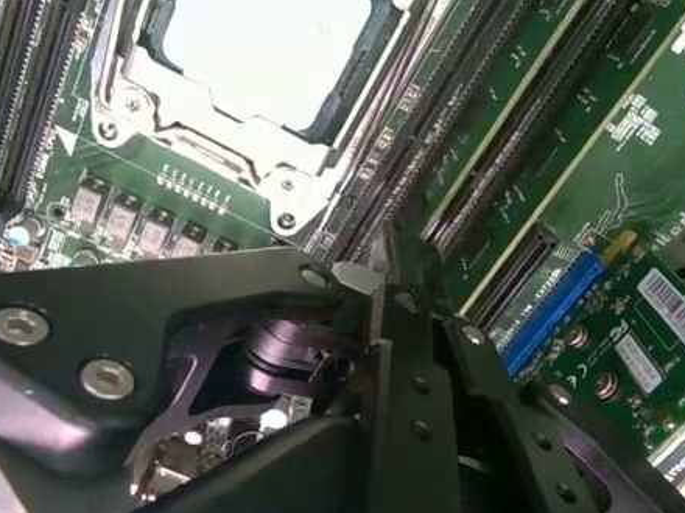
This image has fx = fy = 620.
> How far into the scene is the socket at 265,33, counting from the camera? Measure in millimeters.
about 157 millimeters
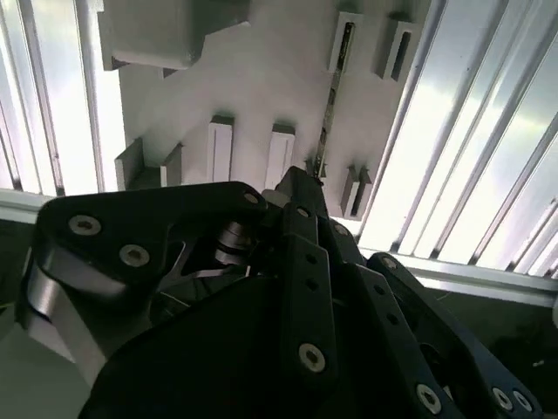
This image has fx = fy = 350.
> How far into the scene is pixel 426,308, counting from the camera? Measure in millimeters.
about 106 millimeters
